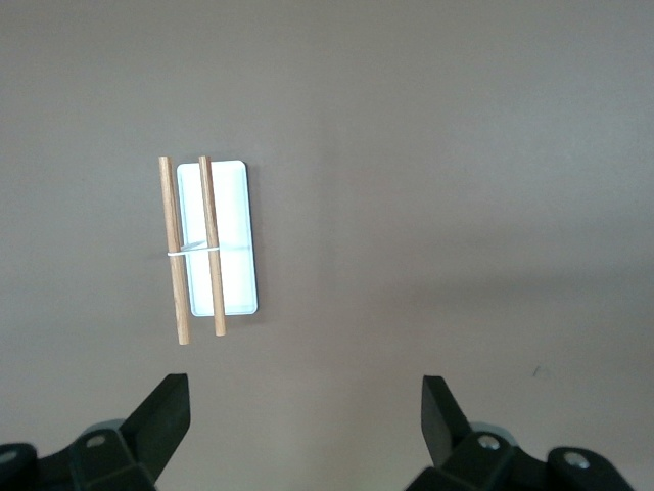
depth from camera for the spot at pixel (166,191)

approximately 0.492 metres

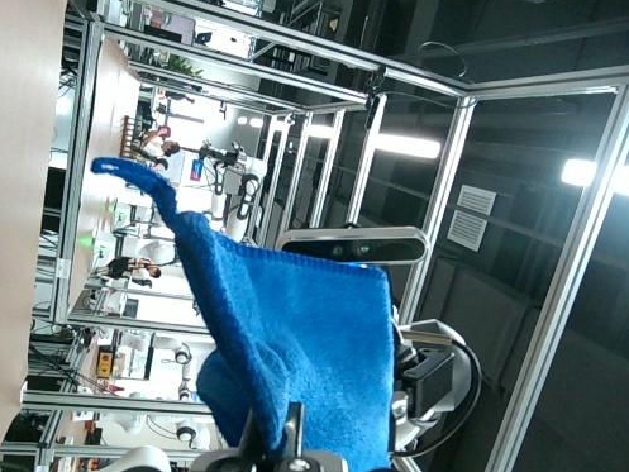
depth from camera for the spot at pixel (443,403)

approximately 0.349 metres

